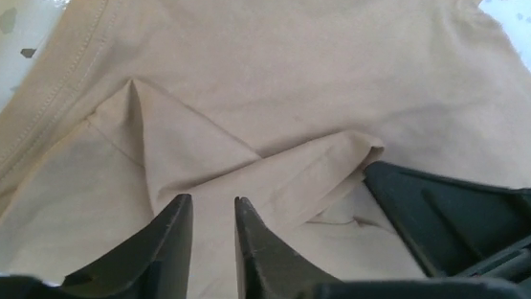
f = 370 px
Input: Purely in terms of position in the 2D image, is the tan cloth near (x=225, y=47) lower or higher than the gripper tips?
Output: higher
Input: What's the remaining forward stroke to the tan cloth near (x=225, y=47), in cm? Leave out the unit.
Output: 12.3
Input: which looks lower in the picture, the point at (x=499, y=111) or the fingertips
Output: the fingertips
